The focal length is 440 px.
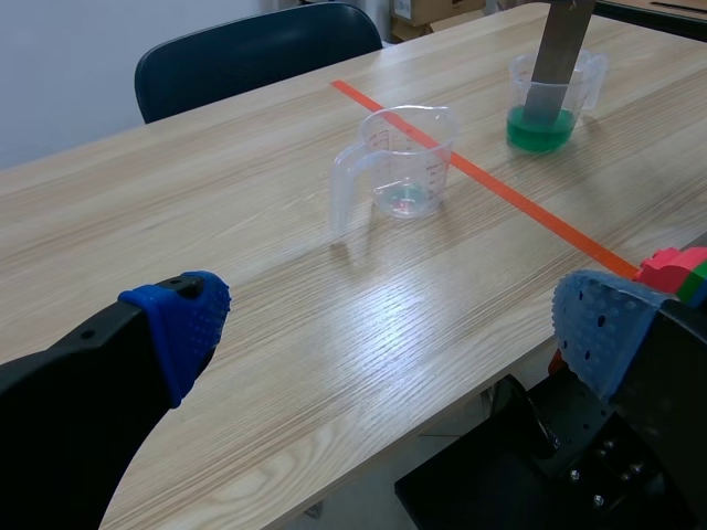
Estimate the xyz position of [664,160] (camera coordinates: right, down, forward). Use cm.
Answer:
(34.5, -12.8, 48.2)

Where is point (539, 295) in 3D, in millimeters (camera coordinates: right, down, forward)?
(154, 18, 366)

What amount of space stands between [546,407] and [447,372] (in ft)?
0.893

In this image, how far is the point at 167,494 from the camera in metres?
0.279

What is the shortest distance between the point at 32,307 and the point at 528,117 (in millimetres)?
546

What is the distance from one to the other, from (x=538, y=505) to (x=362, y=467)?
10.81 inches

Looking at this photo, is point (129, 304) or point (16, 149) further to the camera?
point (16, 149)

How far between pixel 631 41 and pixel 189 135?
72.7 cm

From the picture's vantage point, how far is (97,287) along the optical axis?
414 millimetres

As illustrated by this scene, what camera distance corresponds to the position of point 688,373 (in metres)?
0.071

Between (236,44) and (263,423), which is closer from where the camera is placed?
(263,423)

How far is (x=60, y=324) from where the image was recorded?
38.6cm

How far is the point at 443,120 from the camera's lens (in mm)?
420

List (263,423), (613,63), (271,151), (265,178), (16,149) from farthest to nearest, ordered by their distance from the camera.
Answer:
(16,149) > (613,63) > (271,151) > (265,178) > (263,423)

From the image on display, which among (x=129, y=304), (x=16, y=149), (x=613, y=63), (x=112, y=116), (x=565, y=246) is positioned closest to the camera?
(x=129, y=304)

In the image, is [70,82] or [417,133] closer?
[417,133]

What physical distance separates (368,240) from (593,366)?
0.345 meters

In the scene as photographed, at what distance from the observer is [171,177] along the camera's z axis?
537mm

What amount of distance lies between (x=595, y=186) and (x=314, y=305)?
326 millimetres

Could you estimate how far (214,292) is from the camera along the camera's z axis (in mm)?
107

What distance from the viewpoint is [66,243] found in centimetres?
46.4

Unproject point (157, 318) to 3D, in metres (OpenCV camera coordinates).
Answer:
(-0.040, 0.009, 0.087)

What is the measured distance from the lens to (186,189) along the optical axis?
51.7cm
